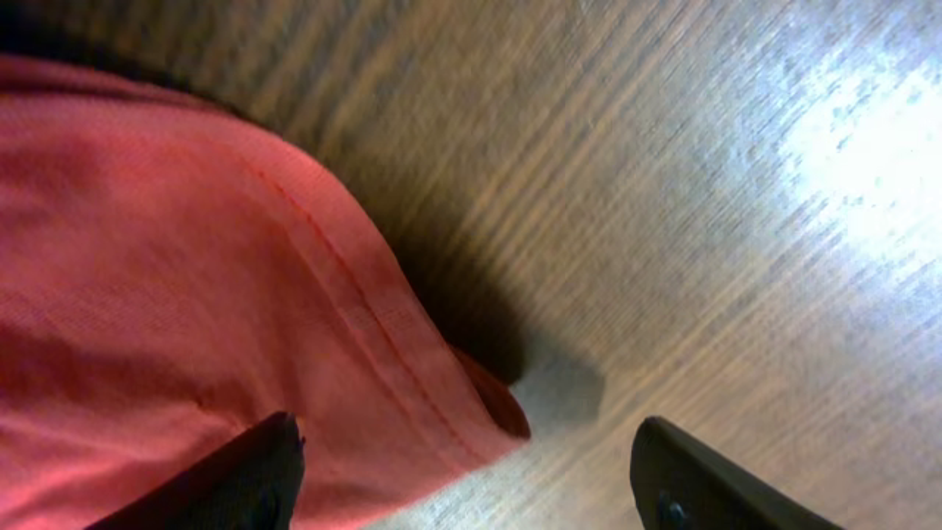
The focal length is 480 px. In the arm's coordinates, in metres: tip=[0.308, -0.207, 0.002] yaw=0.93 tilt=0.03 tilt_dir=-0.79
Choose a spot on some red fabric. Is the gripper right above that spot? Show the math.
Red fabric: at (211, 308)
Where the gripper would land: (465, 438)
Error right in the picture ≈ -0.049 m
Error up in the picture ≈ 0.025 m
Picture right, in the arm's axes = (cos(yaw), sin(yaw)) = (cos(0.93), sin(0.93)) = (0.598, 0.802)
Picture up, in the arm's axes = (-sin(yaw), cos(yaw)) = (-0.802, 0.598)
Move = error right × picture right + error up × picture up = -0.049 × (0.598, 0.802) + 0.025 × (-0.802, 0.598) = (-0.049, -0.024) m
New position = tip + move = (0.308, -0.207) + (-0.049, -0.024) = (0.259, -0.231) m
Length of the move = √((-0.049)² + (-0.024)²) = 0.055 m
Lined up (within 0.02 m)? 0.055 ≥ 0.02, so no
